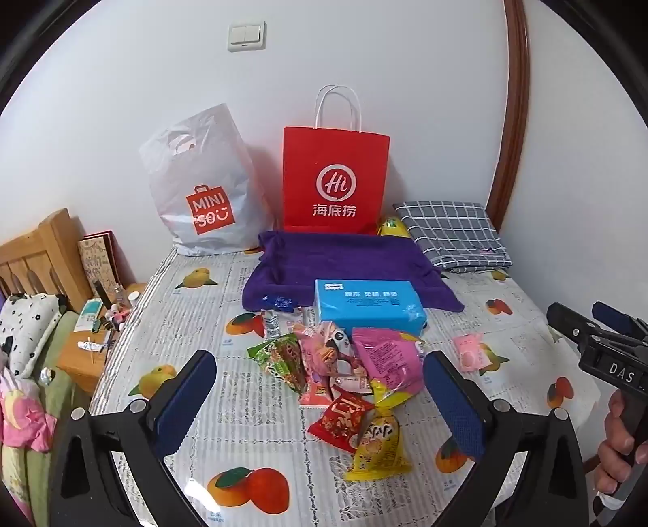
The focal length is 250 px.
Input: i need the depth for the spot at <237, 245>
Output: ~52.6 centimeters.
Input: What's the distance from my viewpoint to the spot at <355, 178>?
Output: ~49.5 centimeters.
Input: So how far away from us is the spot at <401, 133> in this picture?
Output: ~54.3 centimeters.
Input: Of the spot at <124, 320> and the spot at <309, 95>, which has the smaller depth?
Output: The spot at <309, 95>.
